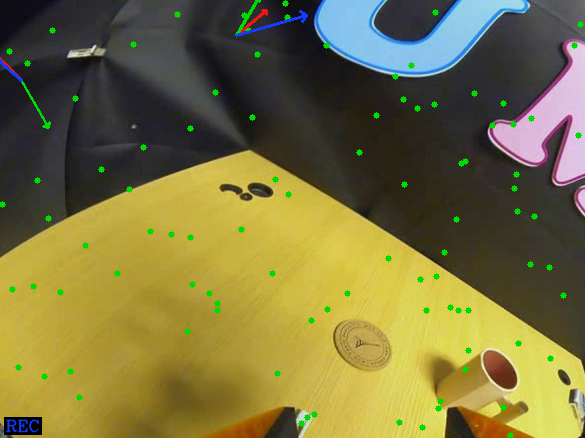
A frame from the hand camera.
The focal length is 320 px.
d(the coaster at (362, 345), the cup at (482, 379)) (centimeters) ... 18.3
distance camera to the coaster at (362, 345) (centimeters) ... 41.4
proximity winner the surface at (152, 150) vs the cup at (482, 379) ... cup at (482, 379)
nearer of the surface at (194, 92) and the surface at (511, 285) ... surface at (511, 285)
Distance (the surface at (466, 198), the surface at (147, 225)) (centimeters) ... 57.8
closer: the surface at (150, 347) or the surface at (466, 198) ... surface at (150, 347)
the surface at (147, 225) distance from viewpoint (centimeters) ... 48.4
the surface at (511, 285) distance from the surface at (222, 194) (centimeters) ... 67.3
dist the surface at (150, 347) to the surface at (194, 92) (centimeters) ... 64.7
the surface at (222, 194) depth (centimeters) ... 62.6
